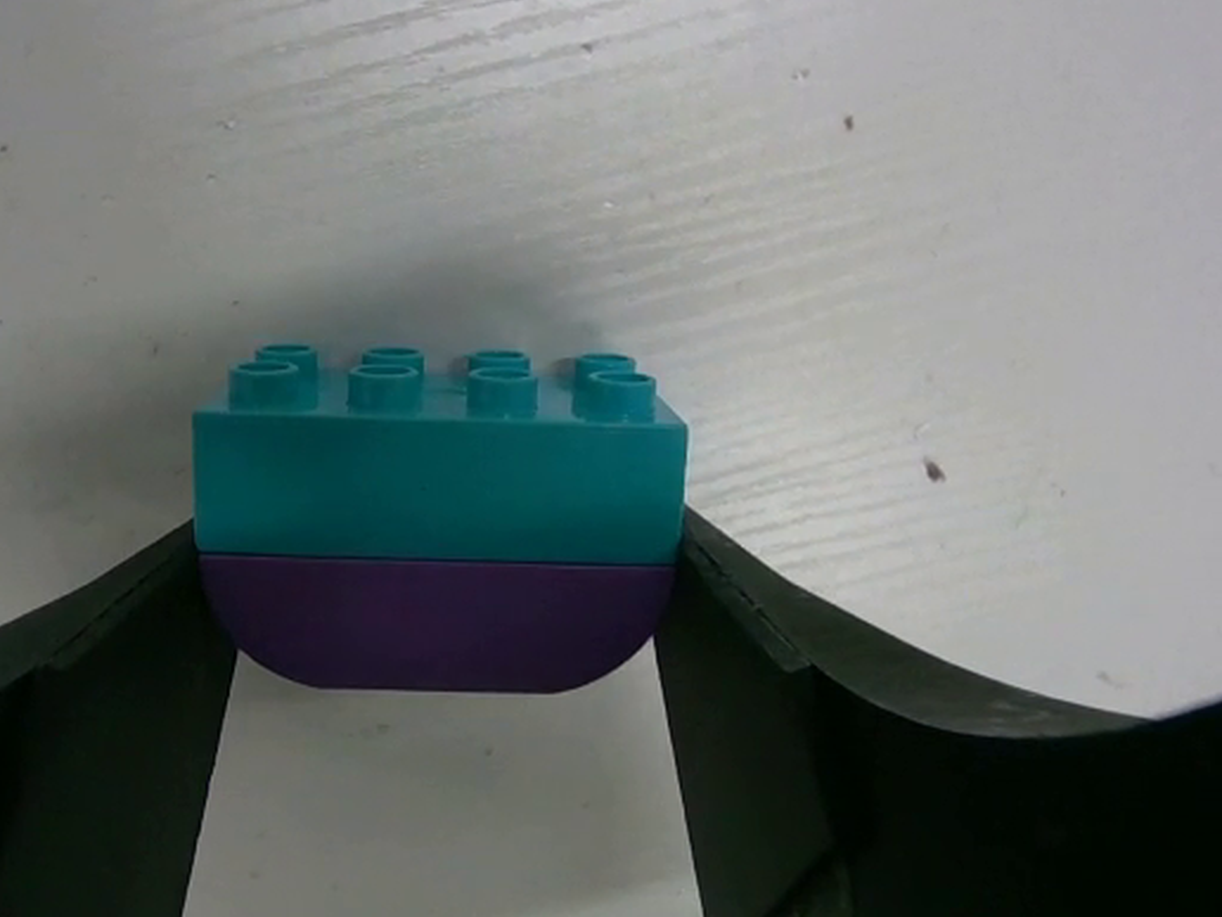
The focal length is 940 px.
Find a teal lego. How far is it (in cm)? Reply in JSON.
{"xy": [484, 460], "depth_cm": 12.0}
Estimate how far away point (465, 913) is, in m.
0.174
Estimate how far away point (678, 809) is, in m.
0.172
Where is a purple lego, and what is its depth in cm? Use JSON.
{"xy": [330, 621], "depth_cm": 12.4}
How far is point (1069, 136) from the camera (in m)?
0.148
